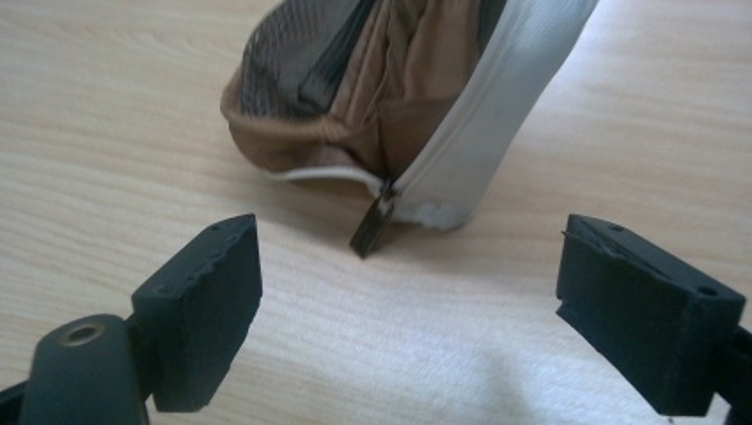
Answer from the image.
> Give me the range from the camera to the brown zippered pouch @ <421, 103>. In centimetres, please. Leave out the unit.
12.4
